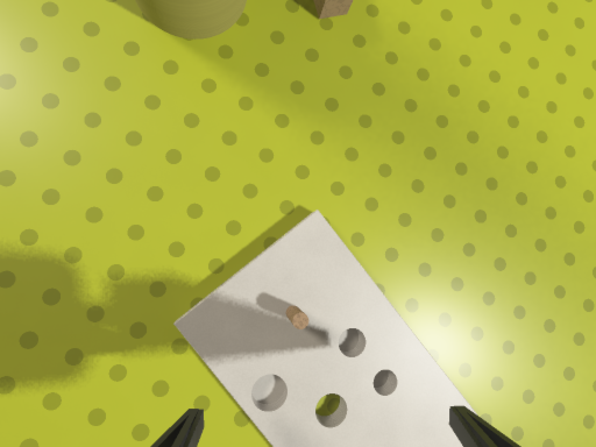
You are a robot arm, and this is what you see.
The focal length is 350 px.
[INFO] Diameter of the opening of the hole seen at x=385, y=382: 1.2cm
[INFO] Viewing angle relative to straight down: 11°
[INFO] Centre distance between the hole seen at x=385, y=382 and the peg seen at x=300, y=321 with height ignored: 5.6cm
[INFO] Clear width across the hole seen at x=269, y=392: 1.6cm
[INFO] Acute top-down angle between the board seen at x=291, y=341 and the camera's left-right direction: 51°
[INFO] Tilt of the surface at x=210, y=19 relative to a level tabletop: 88°
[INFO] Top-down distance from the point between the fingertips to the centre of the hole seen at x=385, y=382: 4.1cm
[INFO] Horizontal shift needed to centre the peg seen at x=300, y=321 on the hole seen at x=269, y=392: 3.7cm
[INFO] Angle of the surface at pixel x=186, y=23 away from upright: 2°
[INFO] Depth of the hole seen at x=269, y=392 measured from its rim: 0.8cm
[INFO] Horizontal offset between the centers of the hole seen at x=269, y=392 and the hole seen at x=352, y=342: 4.4cm
